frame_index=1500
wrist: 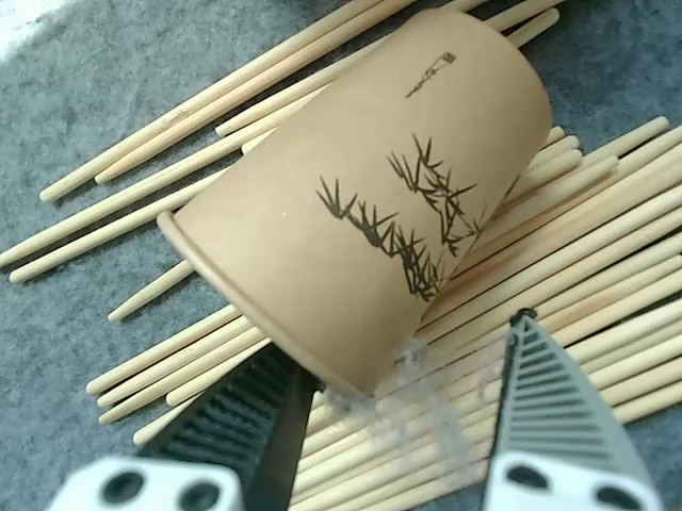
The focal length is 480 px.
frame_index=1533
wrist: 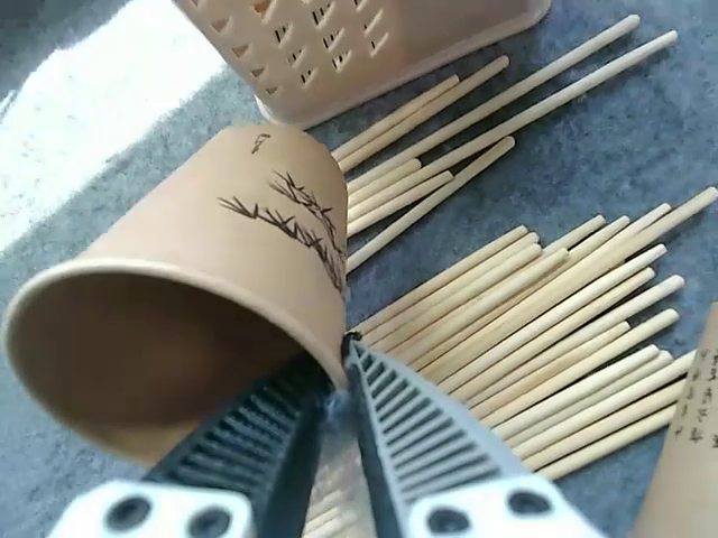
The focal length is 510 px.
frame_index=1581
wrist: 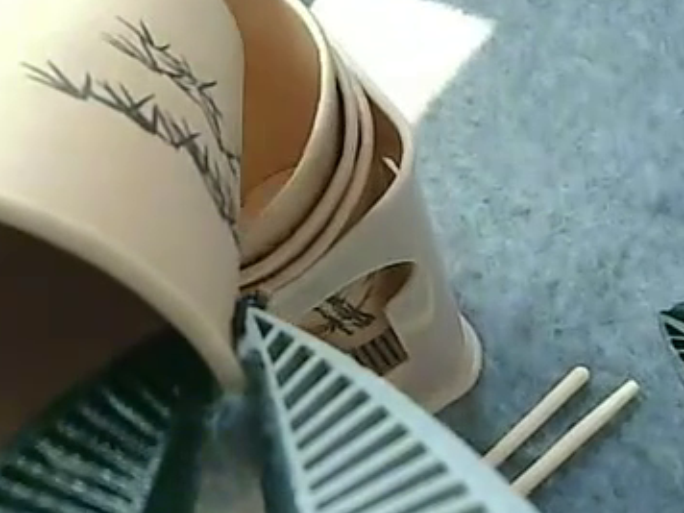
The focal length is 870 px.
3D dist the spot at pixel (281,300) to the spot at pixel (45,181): 0.104 m
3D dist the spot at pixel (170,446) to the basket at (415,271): 0.138 m
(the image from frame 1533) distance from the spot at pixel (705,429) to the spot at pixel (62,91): 0.330 m
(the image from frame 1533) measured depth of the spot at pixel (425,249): 0.227 m
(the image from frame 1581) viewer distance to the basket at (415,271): 0.236 m
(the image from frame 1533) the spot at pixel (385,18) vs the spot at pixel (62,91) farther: the spot at pixel (62,91)
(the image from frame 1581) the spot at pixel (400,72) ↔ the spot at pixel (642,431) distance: 0.185 m
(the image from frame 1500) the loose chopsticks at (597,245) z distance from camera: 0.153 m
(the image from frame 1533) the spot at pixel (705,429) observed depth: 0.157 m
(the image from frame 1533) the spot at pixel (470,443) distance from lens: 0.092 m
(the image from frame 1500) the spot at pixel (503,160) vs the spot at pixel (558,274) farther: the spot at pixel (558,274)
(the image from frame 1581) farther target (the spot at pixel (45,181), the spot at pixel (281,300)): the spot at pixel (281,300)
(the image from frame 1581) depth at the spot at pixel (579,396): 0.324 m
